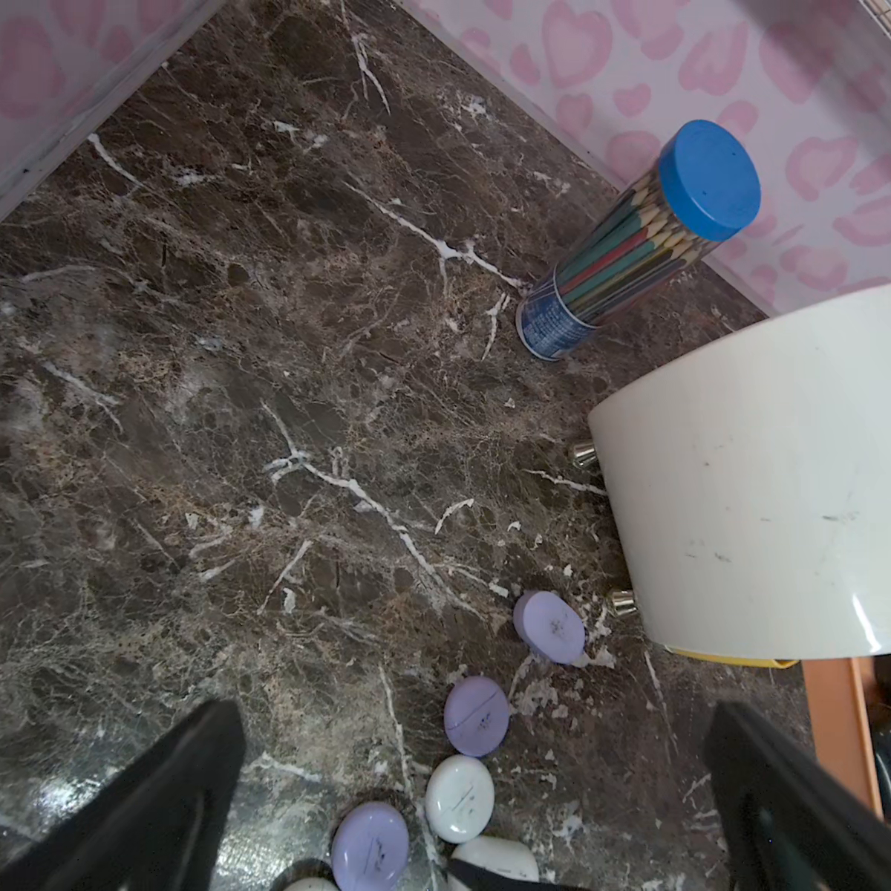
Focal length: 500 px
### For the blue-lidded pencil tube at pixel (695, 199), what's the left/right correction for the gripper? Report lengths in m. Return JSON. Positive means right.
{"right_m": 0.126}

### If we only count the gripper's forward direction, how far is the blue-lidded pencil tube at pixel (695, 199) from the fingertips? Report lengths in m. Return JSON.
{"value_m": 0.251}

